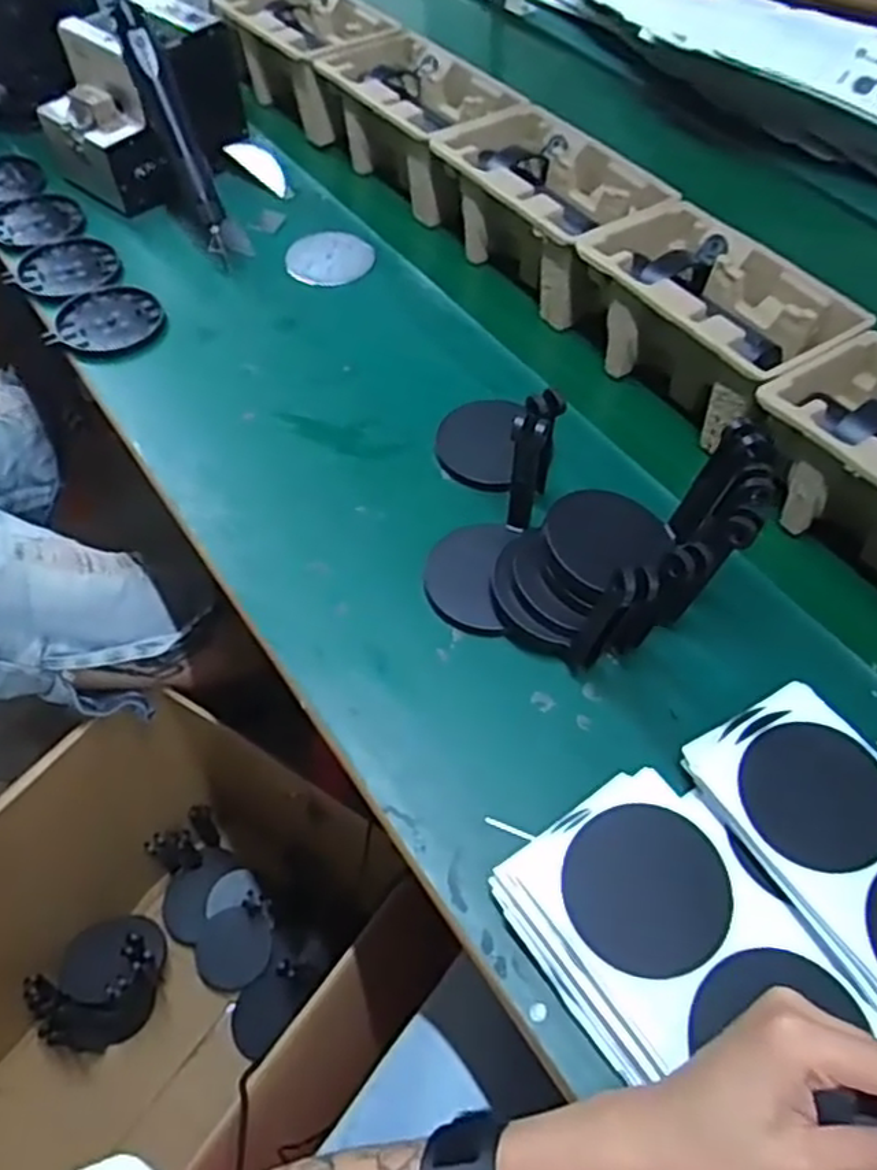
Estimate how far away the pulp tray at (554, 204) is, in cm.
85.8
